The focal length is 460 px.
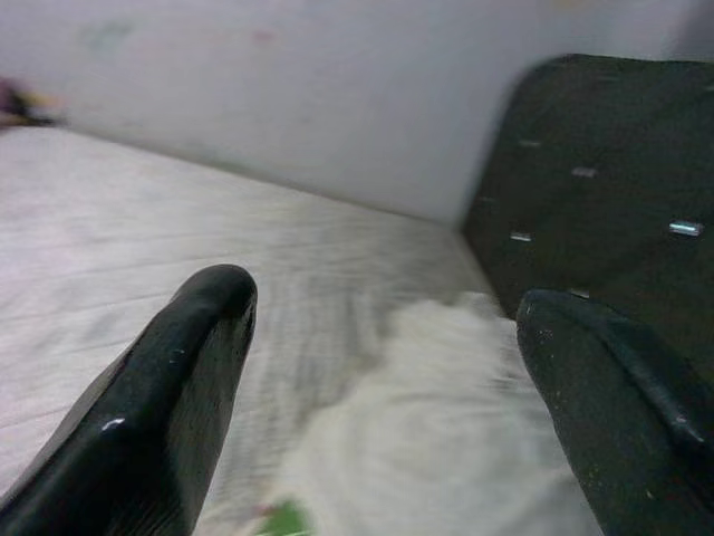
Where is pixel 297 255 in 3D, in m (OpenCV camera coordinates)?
(-0.140, -0.026, 1.008)

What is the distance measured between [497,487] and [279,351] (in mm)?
412

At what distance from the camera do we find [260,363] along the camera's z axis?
2.227 feet

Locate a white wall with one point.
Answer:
(278,88)

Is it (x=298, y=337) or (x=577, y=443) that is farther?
(x=298, y=337)

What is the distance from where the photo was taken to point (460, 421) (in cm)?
44.8

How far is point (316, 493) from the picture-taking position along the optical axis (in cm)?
38.4

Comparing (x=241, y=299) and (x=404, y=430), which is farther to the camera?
(x=404, y=430)

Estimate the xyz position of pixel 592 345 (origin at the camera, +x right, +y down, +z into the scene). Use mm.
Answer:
(38, 13, 74)

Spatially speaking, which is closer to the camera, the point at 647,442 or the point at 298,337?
the point at 647,442

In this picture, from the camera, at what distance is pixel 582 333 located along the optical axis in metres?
0.08

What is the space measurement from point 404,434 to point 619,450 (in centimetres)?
39.0

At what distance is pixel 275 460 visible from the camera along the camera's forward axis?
541mm

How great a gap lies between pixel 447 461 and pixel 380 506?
0.248ft

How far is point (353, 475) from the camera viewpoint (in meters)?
0.40

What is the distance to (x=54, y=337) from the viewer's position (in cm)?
61.8

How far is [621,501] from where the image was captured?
0.223ft

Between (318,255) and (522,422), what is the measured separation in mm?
659
